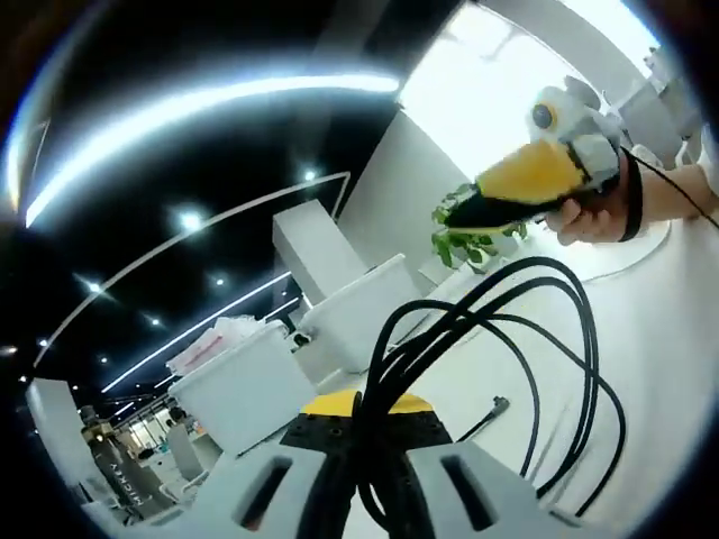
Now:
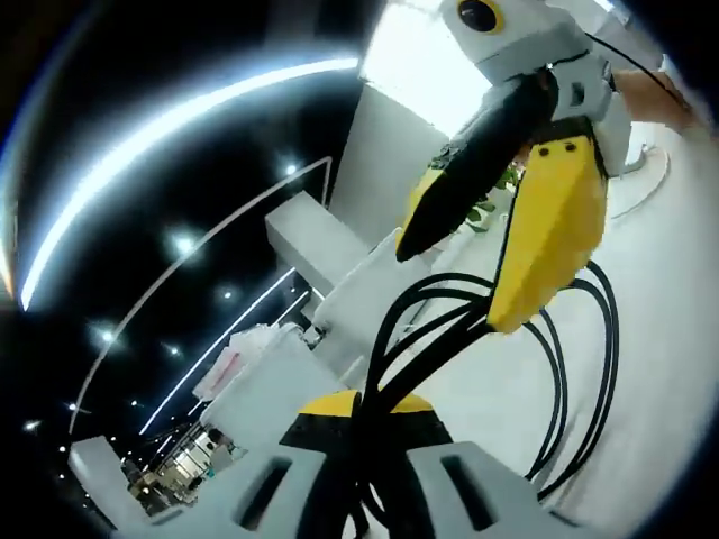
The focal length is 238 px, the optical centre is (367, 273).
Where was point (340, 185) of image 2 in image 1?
[353, 202]
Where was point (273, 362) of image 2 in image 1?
[254, 353]
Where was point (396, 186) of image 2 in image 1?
[406, 215]
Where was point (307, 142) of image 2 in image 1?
[329, 153]
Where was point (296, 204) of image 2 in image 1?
[306, 211]
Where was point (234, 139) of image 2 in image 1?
[262, 132]
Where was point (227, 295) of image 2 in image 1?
[219, 282]
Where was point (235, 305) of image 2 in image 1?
[226, 293]
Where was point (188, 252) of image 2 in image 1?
[191, 229]
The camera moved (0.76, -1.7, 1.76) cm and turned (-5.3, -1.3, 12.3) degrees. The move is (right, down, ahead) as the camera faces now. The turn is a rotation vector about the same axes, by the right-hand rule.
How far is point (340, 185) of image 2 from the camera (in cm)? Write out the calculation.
Match in image 1: (353, 202)
Lens distortion: small
Without the rotation = (353, 202) rotated by (5.3, 1.3, -12.3) degrees = (340, 182)
Shift in y = 182 - 185 = -3 px, too small to triangulate
Depth by eye ≈ 404.2 cm
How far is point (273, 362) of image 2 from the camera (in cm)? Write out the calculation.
Match in image 1: (254, 353)
Lens distortion: too large to triangulate
Depth by eye ≈ 59.0 cm
